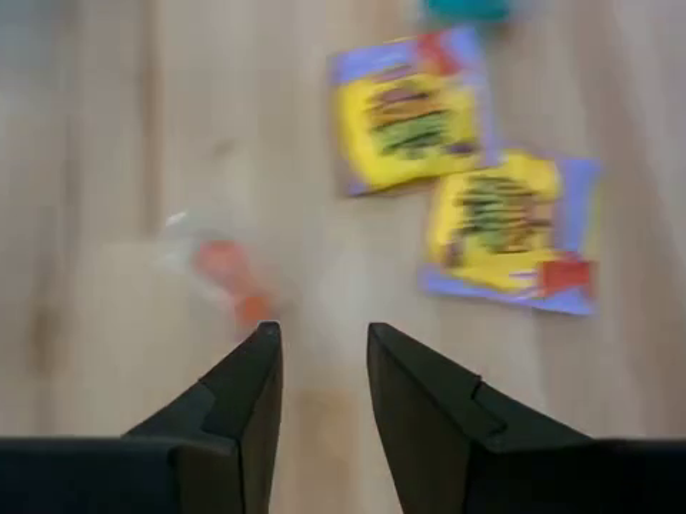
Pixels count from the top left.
Laterally, the yellow candy packet at (412, 92) lies away from the gripper tips by 54 millimeters to the right.
The approach-axis offset between the TCP and the yellow candy packet at (412, 92) is 152 millimeters.
In the wrist camera frame, the gripper points at the yellow candy packet at (412, 92) by going up.
